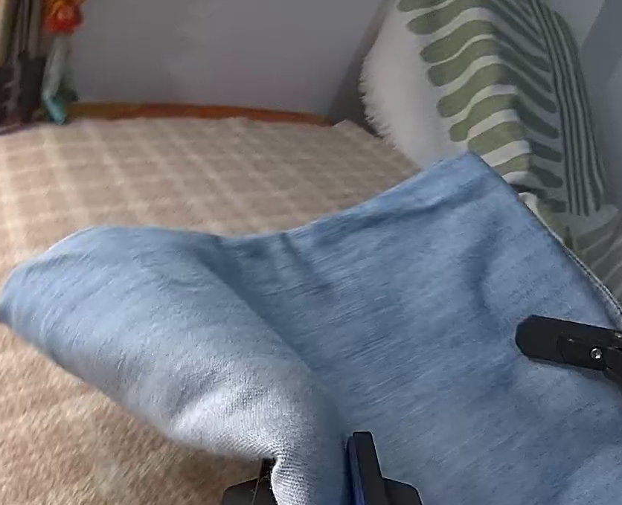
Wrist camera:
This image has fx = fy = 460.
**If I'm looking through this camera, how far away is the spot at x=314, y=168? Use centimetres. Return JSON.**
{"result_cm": 50.9}

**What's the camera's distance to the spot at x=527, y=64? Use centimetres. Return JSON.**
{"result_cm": 66.6}

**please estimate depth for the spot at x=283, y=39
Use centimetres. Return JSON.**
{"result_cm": 60.4}

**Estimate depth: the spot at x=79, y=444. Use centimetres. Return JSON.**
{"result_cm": 17.8}

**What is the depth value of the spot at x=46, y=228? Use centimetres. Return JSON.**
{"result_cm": 28.9}

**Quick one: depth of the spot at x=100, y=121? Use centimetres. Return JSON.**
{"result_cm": 45.2}

